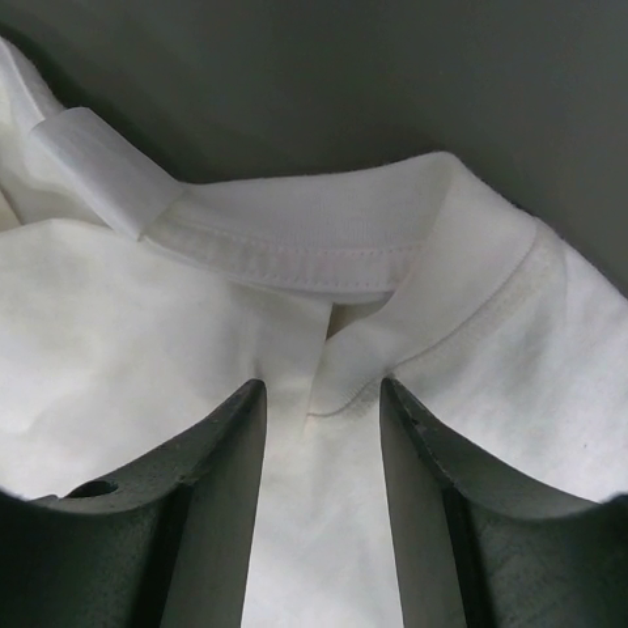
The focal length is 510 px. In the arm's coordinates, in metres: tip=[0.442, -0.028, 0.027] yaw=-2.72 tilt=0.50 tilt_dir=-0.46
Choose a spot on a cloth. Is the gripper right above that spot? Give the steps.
Cloth: at (92, 317)
Where the gripper would land: (322, 386)
Error right in the picture ~ -0.072 m
Error up in the picture ~ 0.013 m
Picture right, in the arm's axes = (cos(yaw), sin(yaw)) = (cos(-2.72), sin(-2.72)) = (-0.912, -0.409)
Picture up, in the arm's axes = (-sin(yaw), cos(yaw)) = (0.409, -0.912)
Move = error right * picture right + error up * picture up = -0.072 * (-0.912, -0.409) + 0.013 * (0.409, -0.912) = (0.071, 0.018) m
Goal = tip + move = (0.442, -0.028) + (0.071, 0.018) = (0.513, -0.010) m
Distance to move = sqrt(0.071**2 + 0.018**2) = 0.073 m
Lined up (within 0.02 m)? 0.073 >= 0.02, so no
